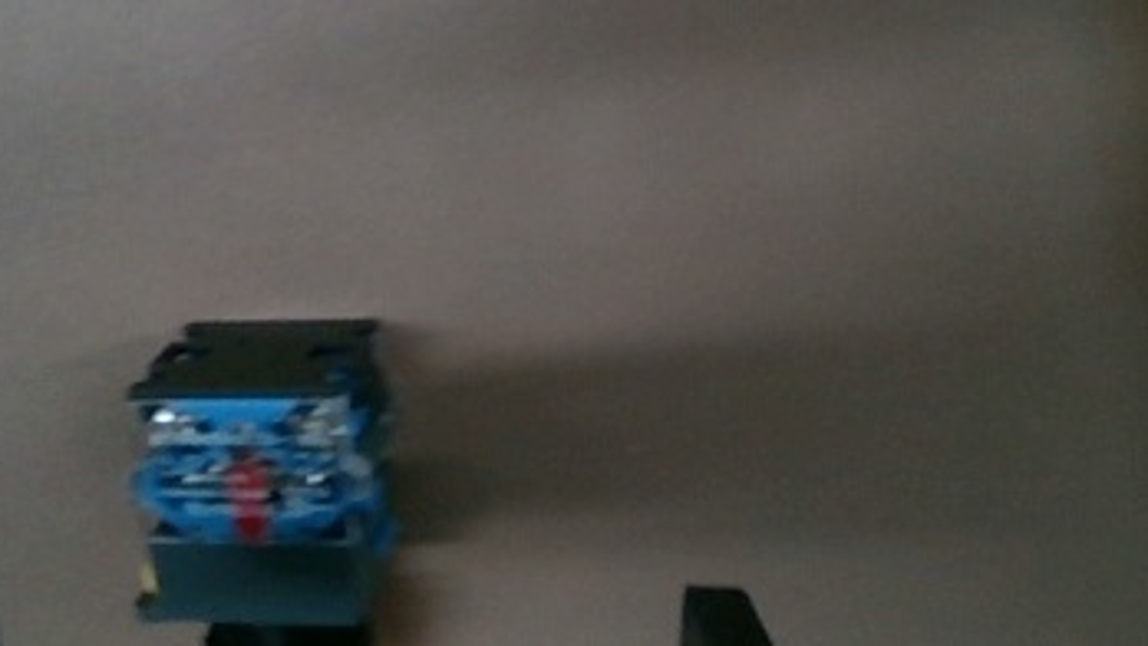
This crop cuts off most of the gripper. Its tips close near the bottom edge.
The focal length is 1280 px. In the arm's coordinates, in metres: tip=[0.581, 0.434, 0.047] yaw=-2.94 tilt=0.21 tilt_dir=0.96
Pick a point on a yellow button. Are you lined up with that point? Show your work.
Yellow button: pixel (268, 598)
Where the gripper would land: (395, 492)
Gap right in the image ≈ -0.018 m
Gap up in the image ≈ -0.013 m
Image right, in the arm's axes = (cos(yaw), sin(yaw)) = (cos(-2.94), sin(-2.94)) = (-0.980, -0.200)
Image up, in the arm's axes = (-sin(yaw), cos(yaw)) = (0.200, -0.980)
Move = gap right × image right + gap up × image up = -0.018 × (-0.980, -0.200) + (-0.013) × (0.200, -0.980) = (0.015, 0.016) m
Goal = tip + move = (0.581, 0.434) + (0.015, 0.016) = (0.596, 0.450) m
Distance to move = √(0.015² + 0.016²) = 0.022 m
Lined up (within 0.02 m)? 0.022 ≥ 0.02, so no
